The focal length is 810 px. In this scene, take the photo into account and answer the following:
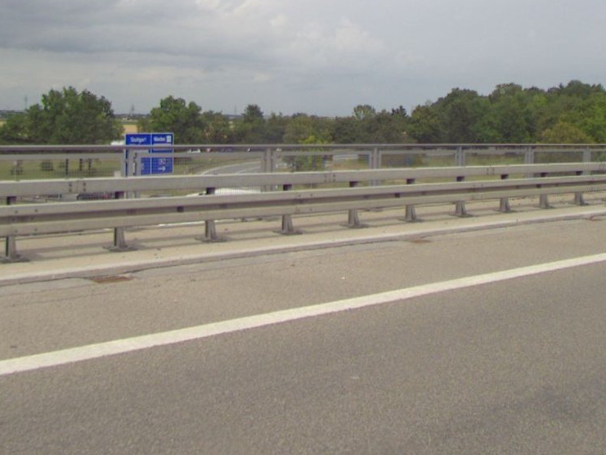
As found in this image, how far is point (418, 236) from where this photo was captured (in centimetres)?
1192

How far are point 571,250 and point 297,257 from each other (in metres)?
3.62

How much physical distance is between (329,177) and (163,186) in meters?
2.87

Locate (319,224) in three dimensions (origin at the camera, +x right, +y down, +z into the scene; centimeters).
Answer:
(23, -5, 1207)

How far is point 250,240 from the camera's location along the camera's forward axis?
10506 mm

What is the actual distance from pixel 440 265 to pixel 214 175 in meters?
3.02

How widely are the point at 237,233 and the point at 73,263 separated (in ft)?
9.31

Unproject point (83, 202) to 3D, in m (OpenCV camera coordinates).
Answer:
(-2.80, -0.31, 10.25)

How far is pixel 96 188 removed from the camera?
915 centimetres

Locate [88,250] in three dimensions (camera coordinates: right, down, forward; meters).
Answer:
(-2.47, 0.25, 9.33)

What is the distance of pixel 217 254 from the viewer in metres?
9.50

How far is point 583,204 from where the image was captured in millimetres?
16307

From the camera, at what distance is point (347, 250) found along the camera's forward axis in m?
10.5

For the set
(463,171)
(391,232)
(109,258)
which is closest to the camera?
(109,258)

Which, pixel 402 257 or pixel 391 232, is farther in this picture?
pixel 391 232

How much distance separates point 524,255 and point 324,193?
276 centimetres

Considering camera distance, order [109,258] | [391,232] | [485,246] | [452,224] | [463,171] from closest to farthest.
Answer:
[109,258]
[485,246]
[391,232]
[452,224]
[463,171]

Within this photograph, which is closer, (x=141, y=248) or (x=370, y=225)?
(x=141, y=248)

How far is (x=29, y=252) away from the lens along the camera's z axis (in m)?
9.05

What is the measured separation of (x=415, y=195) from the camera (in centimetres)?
1267

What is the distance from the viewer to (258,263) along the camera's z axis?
9.21 metres

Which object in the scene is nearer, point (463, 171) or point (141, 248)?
point (141, 248)

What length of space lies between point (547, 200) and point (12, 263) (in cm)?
1080
